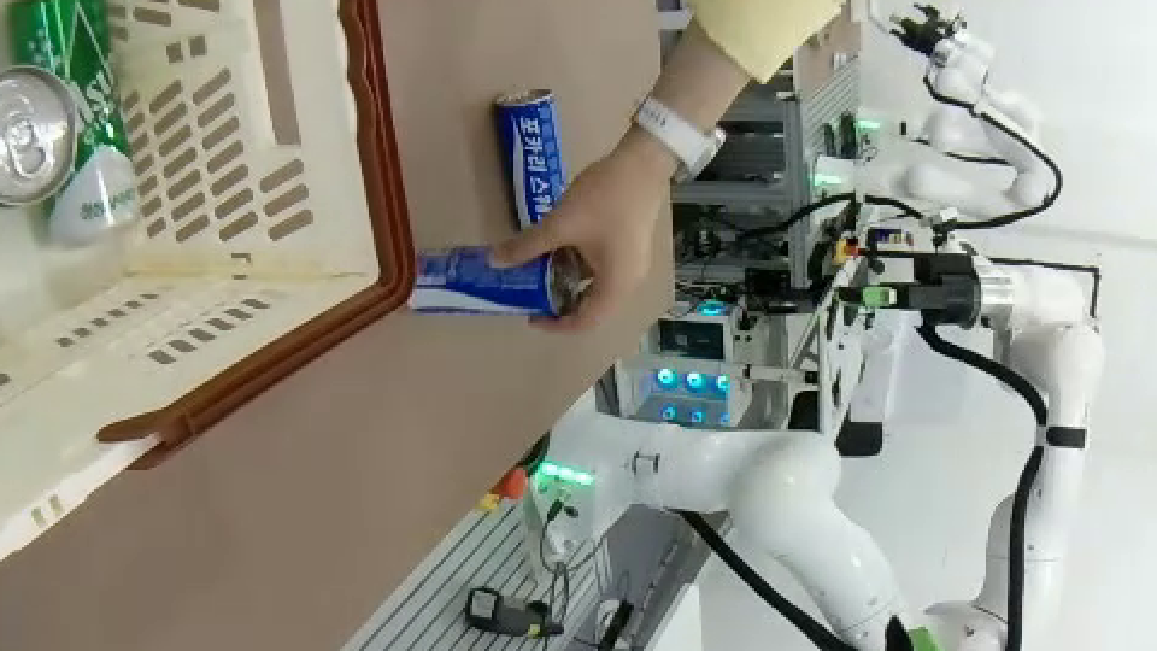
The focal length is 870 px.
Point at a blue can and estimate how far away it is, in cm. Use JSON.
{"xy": [529, 116], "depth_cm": 73.9}
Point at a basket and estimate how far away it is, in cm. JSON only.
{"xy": [13, 370], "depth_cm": 33.6}
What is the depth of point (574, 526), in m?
1.238
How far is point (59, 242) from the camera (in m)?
0.371
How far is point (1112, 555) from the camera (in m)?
3.822
